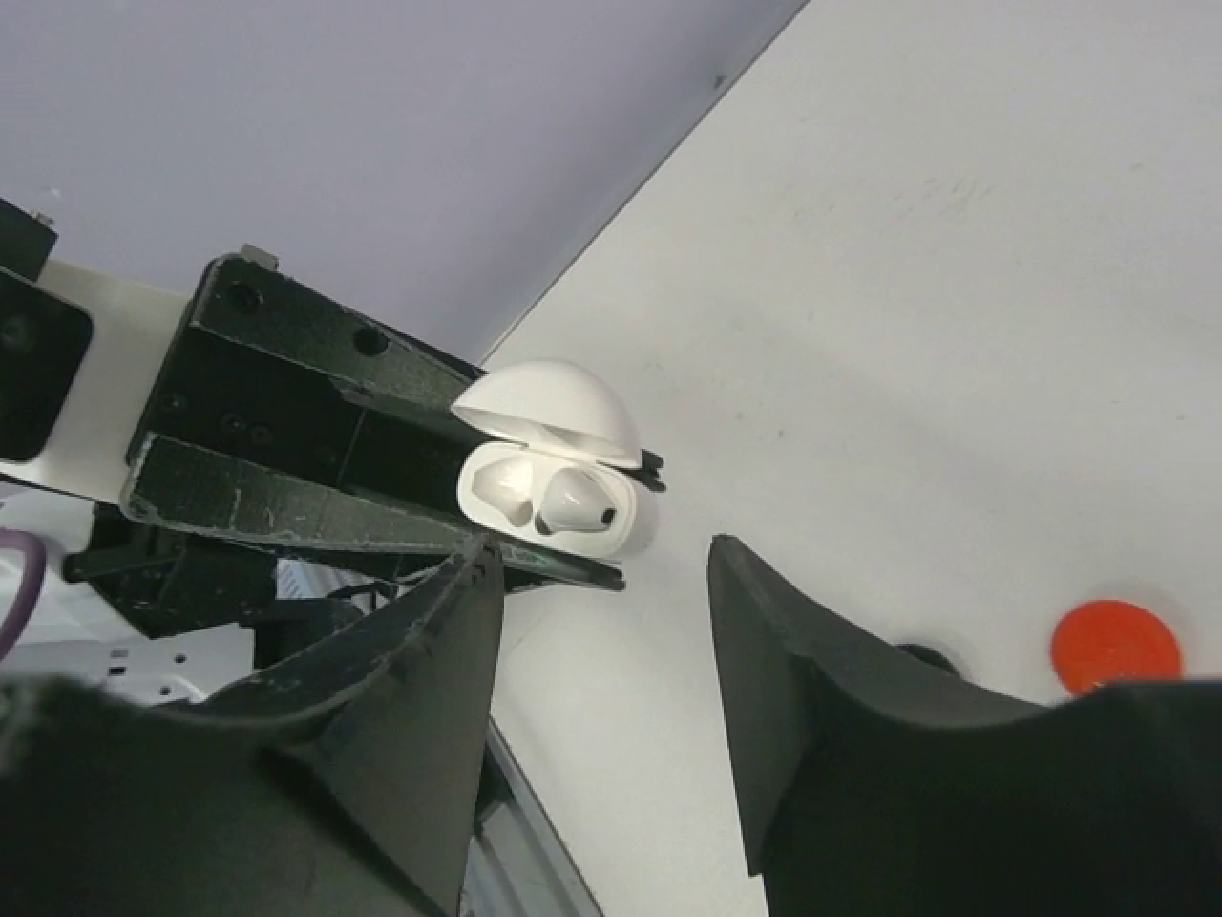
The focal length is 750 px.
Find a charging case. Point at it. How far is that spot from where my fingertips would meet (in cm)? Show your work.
Where the fingertips would meet: pixel (606, 552), depth ≈ 14.9 cm
Charging case: pixel (554, 415), depth ≈ 15.8 cm
Ahead = object depth − fingertip depth = 15.8 − 14.9 = 0.9 cm
Right of the fingertips ≈ -1.1 cm
Down from the fingertips ≈ -2.8 cm
Total distance = √(ahead² + right² + down²) = √(0.9² + (-1.1)² + (-2.8)²) = 3.1 cm
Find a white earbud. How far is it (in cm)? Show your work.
Location: (575, 505)
Opposite edges: (541, 501), (613, 501)
Apparent size = 613 − 541 = 72 px
Actual size ≈ 1.6 cm
Depth = focal length × actual size / apparent size = 750 × 1.6 / 72 = 16.7 cm
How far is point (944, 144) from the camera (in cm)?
51.2
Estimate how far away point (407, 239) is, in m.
0.673
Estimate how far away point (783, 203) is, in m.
0.570
